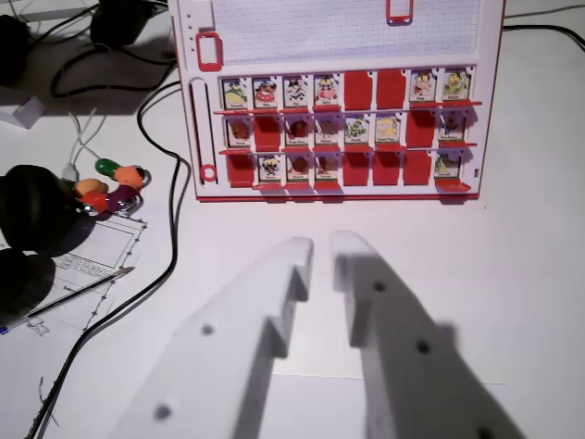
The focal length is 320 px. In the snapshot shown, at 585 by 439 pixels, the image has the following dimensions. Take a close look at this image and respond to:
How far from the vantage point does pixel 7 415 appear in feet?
0.968

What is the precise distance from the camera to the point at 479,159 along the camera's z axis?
32.6cm

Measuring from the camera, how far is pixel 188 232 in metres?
0.358

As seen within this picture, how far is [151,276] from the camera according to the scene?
13.41 inches

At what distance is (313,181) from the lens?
34.9cm

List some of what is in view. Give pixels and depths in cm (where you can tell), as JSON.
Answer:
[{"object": "game board", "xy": [348, 98], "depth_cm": 31.7}, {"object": "printed paper", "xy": [98, 256], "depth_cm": 35.6}, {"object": "bare white table", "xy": [543, 274], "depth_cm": 30.3}, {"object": "pen", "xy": [85, 288], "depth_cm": 33.8}, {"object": "black cable", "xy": [175, 228]}]

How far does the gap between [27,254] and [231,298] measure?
40.7cm

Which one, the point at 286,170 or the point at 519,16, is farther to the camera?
the point at 519,16

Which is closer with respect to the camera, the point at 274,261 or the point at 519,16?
the point at 274,261

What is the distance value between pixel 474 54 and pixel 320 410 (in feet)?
1.132

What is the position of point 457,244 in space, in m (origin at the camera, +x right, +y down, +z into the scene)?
(0.167, 0.025, 0.325)

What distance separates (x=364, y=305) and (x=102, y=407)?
0.321m

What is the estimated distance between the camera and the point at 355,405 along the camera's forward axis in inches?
10.73

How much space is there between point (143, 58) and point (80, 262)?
12.44 inches

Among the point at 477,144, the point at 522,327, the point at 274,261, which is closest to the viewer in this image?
the point at 274,261

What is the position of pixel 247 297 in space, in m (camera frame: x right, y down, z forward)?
(-0.010, 0.018, 0.074)

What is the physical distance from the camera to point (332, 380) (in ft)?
0.928

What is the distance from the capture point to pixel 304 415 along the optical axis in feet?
0.896
